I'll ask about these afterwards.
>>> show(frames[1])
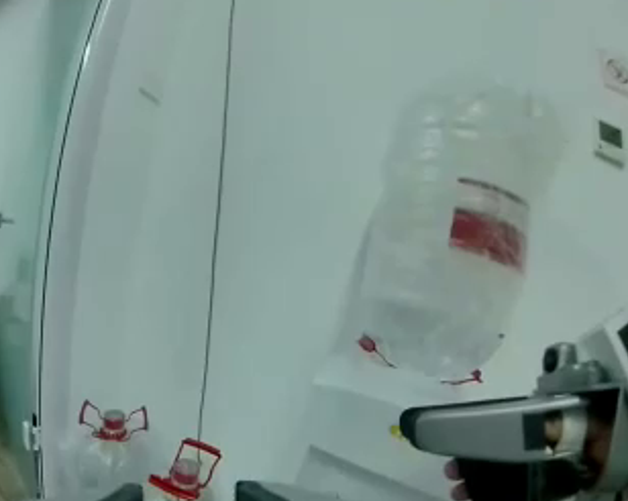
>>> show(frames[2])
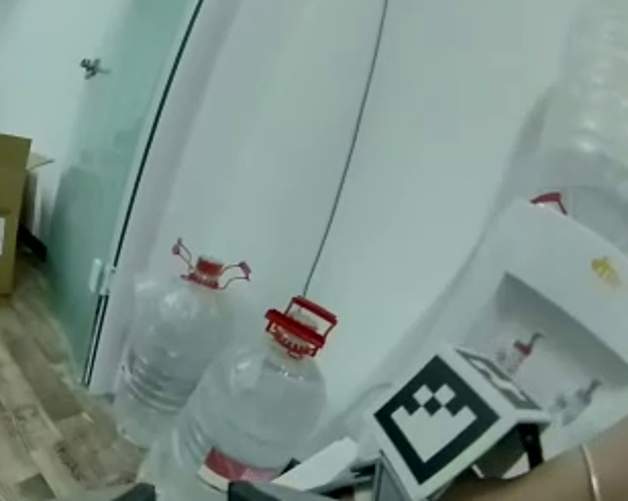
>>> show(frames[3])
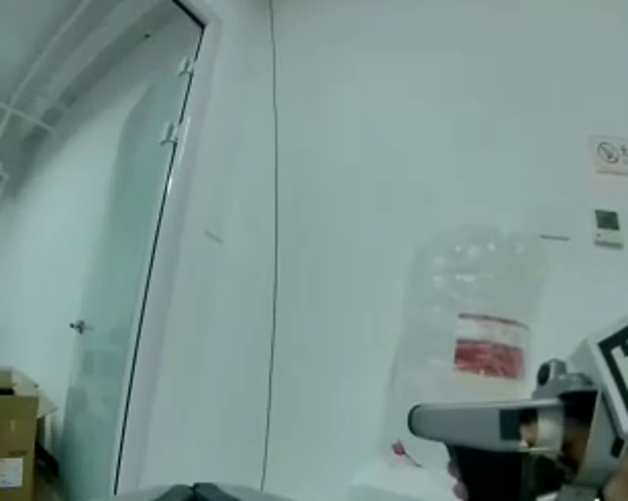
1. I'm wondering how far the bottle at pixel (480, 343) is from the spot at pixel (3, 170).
about 183.3 in
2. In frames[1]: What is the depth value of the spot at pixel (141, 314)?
about 31.0 in
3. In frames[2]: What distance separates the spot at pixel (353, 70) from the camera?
about 31.1 in
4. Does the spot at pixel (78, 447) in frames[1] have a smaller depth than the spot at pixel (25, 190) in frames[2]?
yes
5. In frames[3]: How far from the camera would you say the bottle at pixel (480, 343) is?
about 20.7 in
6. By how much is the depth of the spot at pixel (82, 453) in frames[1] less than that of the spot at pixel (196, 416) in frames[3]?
15.6 in
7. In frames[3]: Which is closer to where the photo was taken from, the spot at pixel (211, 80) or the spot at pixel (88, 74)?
the spot at pixel (211, 80)
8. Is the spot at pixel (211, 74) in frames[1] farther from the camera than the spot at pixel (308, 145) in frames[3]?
no
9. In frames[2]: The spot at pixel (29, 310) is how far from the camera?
about 33.4 in
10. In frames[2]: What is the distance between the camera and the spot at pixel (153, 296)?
about 24.8 in
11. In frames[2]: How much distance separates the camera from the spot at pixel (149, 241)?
about 27.0 in
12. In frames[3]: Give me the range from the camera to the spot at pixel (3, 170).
about 102.5 in
